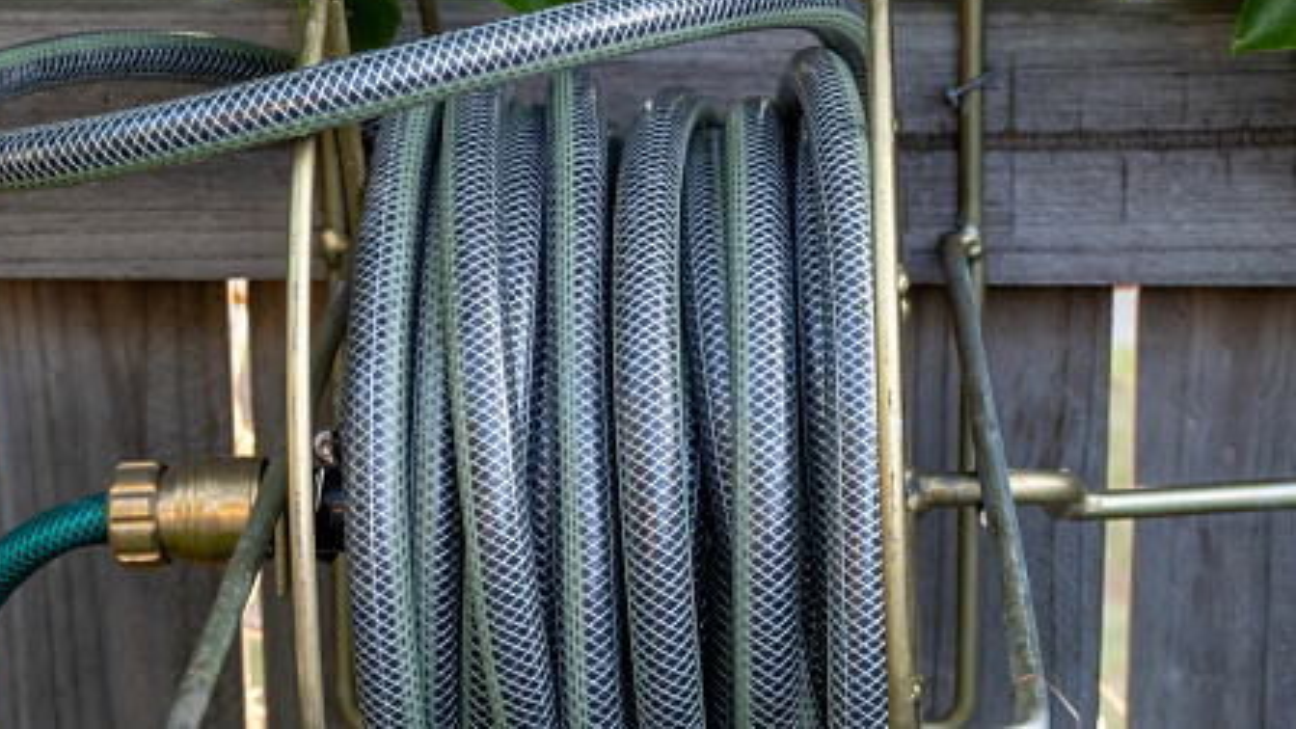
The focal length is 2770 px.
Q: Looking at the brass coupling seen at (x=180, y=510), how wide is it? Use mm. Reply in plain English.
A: For the brass coupling seen at (x=180, y=510), the width is 25 mm.
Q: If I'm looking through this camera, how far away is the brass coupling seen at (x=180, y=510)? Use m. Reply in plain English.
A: From the viewpoint of this photo, the brass coupling seen at (x=180, y=510) is 0.704 m away.
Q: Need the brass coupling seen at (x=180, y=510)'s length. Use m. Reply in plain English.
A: Physically, the brass coupling seen at (x=180, y=510) is about 0.040 m in length.
